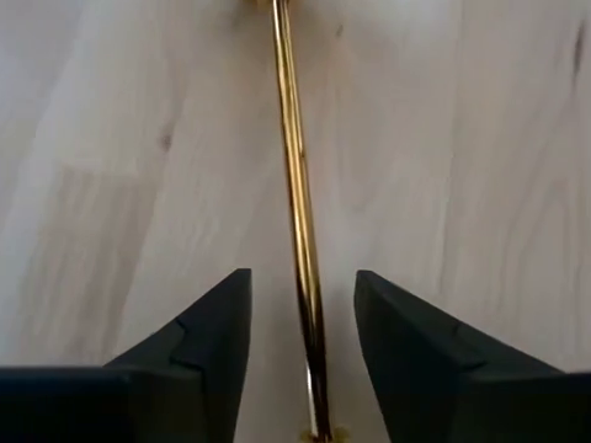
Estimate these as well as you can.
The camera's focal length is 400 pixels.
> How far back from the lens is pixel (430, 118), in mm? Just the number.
140
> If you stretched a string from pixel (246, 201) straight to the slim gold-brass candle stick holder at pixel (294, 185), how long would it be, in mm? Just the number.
16
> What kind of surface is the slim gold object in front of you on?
A pale wooden surface.
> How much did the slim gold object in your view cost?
I can't tell what it cost from the photo.
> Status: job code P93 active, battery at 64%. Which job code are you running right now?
I'm running job code P93.
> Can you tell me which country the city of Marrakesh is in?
Marrakesh is in Morocco.
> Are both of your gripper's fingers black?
Yes, both of my gripper's fingers are black.
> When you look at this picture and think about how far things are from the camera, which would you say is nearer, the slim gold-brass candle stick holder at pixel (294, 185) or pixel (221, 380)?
pixel (221, 380)
